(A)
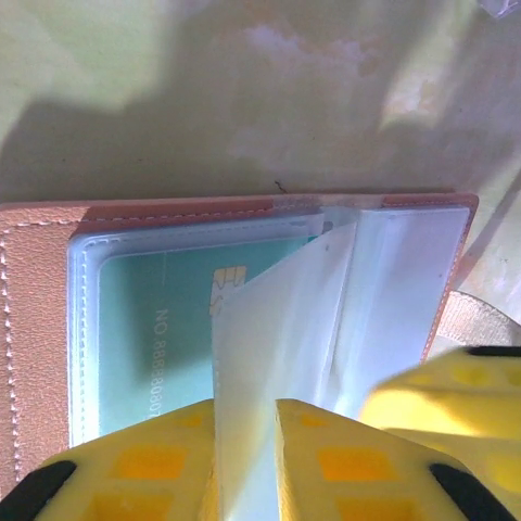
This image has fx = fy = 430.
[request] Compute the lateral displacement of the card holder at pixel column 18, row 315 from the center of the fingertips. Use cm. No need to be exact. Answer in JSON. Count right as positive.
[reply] {"right_cm": -4}
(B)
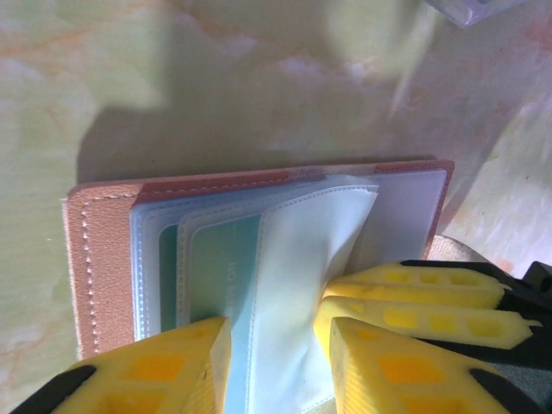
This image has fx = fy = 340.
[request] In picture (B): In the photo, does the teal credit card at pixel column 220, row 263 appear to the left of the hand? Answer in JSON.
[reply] {"result": true}
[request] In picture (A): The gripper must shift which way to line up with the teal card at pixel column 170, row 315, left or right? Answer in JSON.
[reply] {"result": "left"}
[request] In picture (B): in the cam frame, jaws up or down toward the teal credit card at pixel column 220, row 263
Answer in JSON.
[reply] {"result": "up"}
